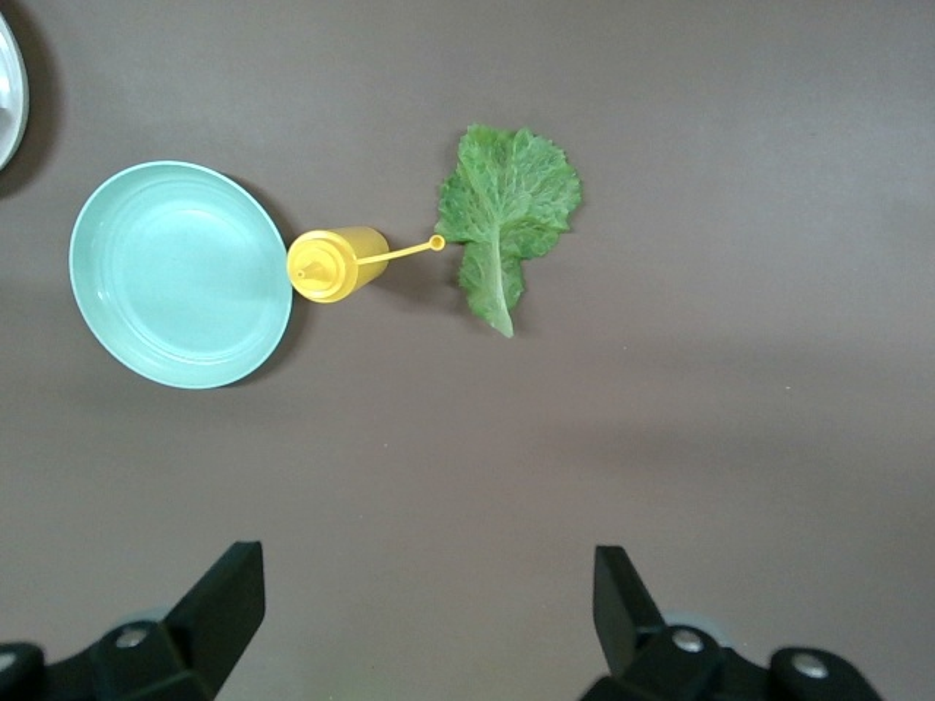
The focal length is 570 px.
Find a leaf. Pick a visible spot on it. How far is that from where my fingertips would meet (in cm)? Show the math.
Where the fingertips would meet: pixel (433, 558), depth ≈ 16.4 cm
Leaf: pixel (512, 196), depth ≈ 47.0 cm
Forward = object depth - fingertip depth = 47.0 - 16.4 = 30.6 cm
Right of the fingertips ≈ 4.5 cm
Down from the fingertips ≈ -19.0 cm
Straight-line distance = √(forward² + right² + down²) = √(30.6² + 4.5² + (-19.0)²) = 36.3 cm
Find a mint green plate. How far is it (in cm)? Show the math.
Pixel: (177, 262)
Edges: (181, 162), (181, 386)
Size in the image = 386 - 162 = 224 px
Real size ≈ 19.7 cm
Distance = focal length · real size / size in the image = 570 · 19.7 / 224 = 50.1 cm
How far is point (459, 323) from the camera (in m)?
0.517
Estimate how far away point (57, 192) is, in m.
0.502
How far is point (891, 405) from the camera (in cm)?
51.8
